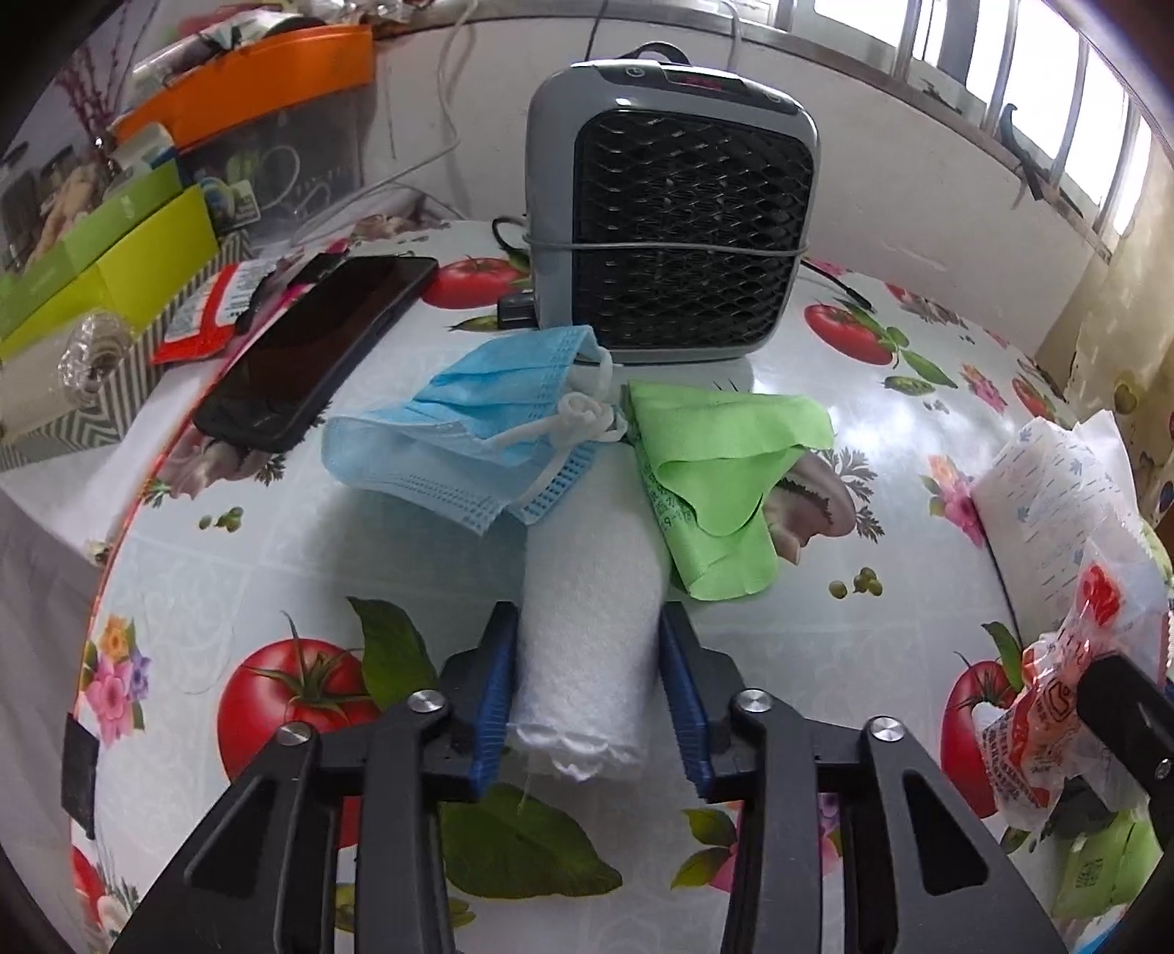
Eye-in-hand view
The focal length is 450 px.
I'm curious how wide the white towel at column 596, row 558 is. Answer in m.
About 0.033 m
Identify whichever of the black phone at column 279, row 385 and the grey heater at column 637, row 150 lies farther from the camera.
The black phone
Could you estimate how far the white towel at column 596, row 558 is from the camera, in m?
About 0.112 m
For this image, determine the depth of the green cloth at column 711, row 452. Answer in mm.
About 133 mm
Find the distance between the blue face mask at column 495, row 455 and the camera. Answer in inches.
About 4.5 in
